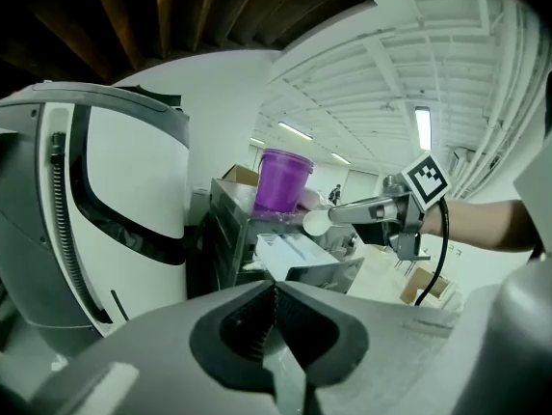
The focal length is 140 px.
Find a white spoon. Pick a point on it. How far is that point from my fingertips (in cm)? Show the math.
Where the fingertips would meet: at (281, 275), depth ≈ 11.0 cm
White spoon: at (316, 222), depth ≈ 25.4 cm
Forward = object depth − fingertip depth = 25.4 − 11.0 = 14.4 cm
Right of the fingertips ≈ 7.2 cm
Down from the fingertips ≈ -2.9 cm
Straight-line distance = √(forward² + right² + down²) = √(14.4² + 7.2² + (-2.9)²) = 16.4 cm
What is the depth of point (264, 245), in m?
0.312
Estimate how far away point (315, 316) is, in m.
0.061
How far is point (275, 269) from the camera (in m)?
0.289
